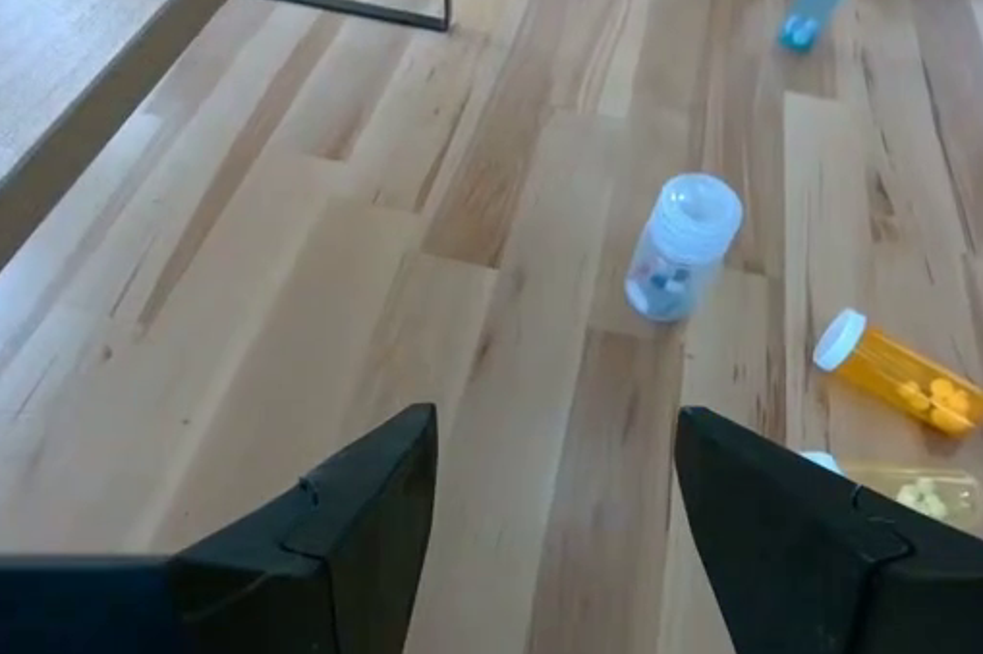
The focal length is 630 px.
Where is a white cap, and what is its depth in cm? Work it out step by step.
Location: (844, 330)
Edges: (820, 368), (857, 313)
Size in the image = √((857 − 820)² + (368 − 313)²) = 66 px
True size ≈ 2.6 cm
Distance = focal length × true size ÷ size in the image = 630 × 2.6 ÷ 66 = 24.8 cm
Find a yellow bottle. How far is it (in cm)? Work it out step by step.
Location: (922, 388)
Edges: (890, 402), (916, 353)
Size in the image = √((916 − 890)² + (402 − 353)²) = 55 px
True size ≈ 2.3 cm
Distance = focal length × true size ÷ size in the image = 630 × 2.3 ÷ 55 = 26.3 cm
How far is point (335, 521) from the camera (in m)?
0.065
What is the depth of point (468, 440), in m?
0.245
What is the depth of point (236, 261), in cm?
28.0
